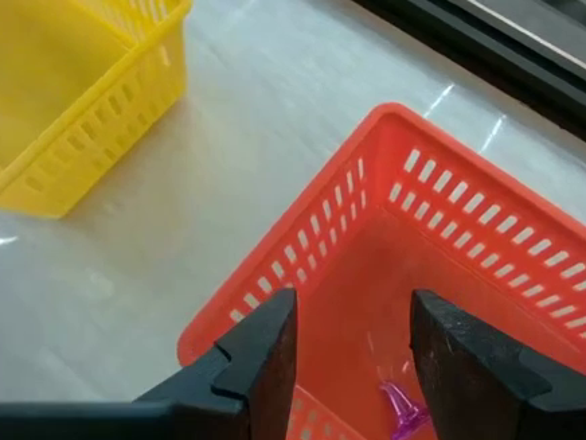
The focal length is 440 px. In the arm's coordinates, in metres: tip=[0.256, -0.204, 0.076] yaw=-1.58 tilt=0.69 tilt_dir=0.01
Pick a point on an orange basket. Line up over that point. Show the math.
Orange basket: at (410, 217)
Going straight down, the gripper lands at: (351, 346)
Gap right in the image ≈ 0.026 m
Gap up in the image ≈ 0.055 m
Image right, in the arm's axes = (cos(yaw), sin(yaw)) = (cos(-1.58), sin(-1.58)) = (-0.009, -1.000)
Image up, in the arm's axes = (-sin(yaw), cos(yaw)) = (1.000, -0.009)
Move = gap right · image right + gap up · image up = 0.026 · (-0.009, -1.000) + 0.055 · (1.000, -0.009) = (0.055, -0.026) m
New position = tip + move = (0.256, -0.204) + (0.055, -0.026) = (0.311, -0.230) m
Distance to move = √(0.055² + (-0.026)²) = 0.061 m
Lined up already (within 0.02 m)? 0.061 ≥ 0.02, so no
